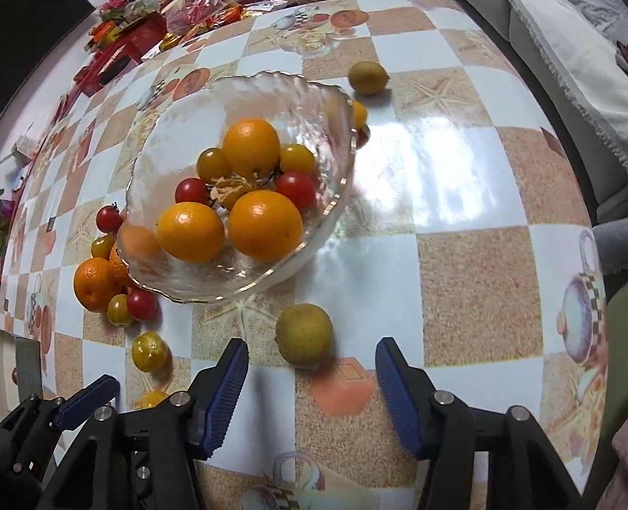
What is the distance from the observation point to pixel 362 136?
156mm

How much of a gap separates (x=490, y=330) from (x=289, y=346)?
0.09 metres

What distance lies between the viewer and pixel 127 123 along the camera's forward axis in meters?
0.23

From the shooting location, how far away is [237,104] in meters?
0.14

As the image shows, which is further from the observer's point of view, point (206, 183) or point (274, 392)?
point (206, 183)

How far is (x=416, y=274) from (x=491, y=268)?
0.04 meters

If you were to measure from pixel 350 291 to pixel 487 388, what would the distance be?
84 mm

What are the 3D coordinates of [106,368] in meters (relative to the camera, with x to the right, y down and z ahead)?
(-0.154, 0.081, 0.149)

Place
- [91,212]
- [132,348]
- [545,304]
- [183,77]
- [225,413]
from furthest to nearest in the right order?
1. [183,77]
2. [91,212]
3. [132,348]
4. [545,304]
5. [225,413]

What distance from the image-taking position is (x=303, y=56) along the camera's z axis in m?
0.20

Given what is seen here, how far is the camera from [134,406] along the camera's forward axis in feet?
0.45

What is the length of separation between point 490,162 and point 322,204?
99 mm

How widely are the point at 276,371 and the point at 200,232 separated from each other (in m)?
0.08

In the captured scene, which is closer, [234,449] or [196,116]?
[234,449]

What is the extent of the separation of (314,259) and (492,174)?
110 mm

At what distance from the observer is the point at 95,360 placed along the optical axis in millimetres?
153

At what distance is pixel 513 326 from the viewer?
103mm

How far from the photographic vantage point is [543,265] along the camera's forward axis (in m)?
0.10

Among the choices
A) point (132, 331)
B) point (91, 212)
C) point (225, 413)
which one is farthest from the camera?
point (91, 212)

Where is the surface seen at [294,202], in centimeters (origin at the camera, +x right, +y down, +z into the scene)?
(-0.9, -2.6, 13.3)

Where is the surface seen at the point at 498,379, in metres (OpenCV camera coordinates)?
(0.087, 0.056, 0.099)

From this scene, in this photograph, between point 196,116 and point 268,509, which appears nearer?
point 268,509

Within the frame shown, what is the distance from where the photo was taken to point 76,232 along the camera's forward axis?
0.648ft
